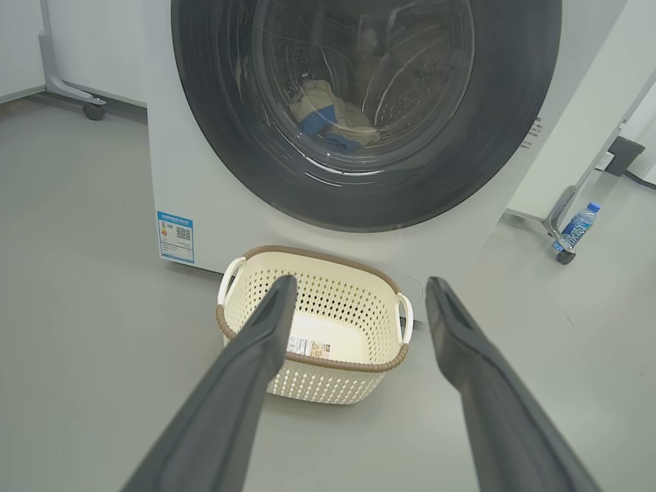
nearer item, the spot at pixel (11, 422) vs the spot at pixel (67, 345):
spot at pixel (11, 422)
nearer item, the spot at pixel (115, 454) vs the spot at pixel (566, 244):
spot at pixel (115, 454)
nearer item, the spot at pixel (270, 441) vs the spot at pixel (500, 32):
spot at pixel (500, 32)
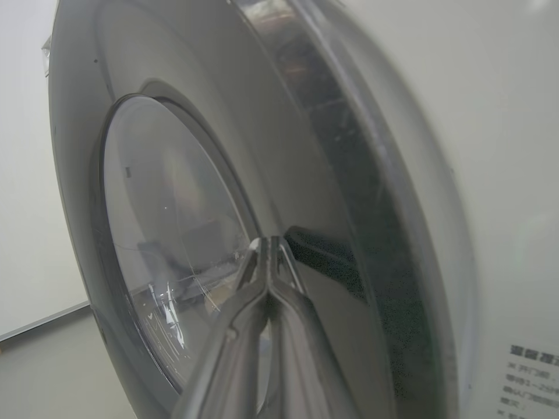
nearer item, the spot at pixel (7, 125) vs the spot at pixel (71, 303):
spot at pixel (7, 125)
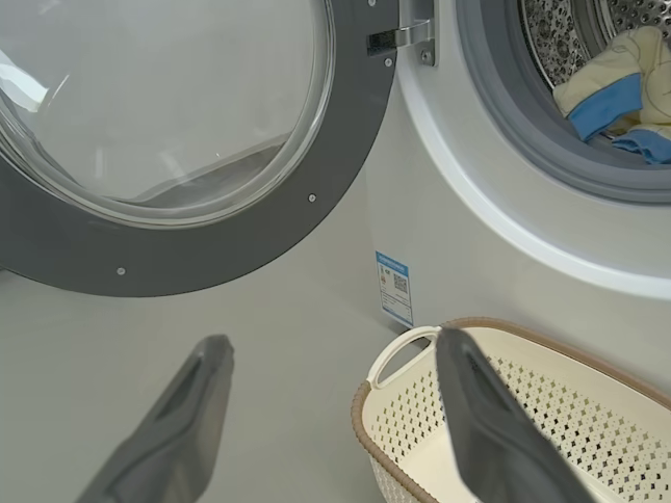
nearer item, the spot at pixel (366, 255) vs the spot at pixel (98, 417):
spot at pixel (98, 417)
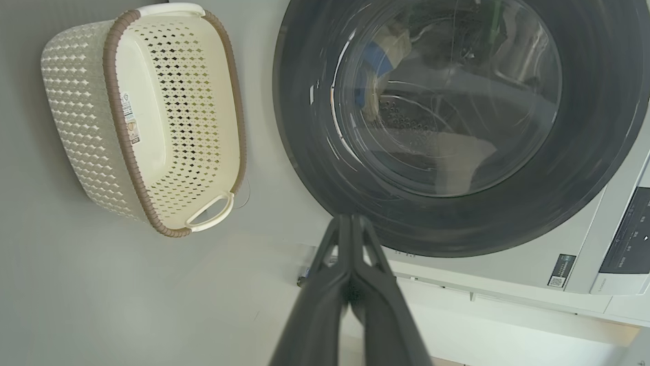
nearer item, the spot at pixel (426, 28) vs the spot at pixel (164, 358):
spot at pixel (426, 28)
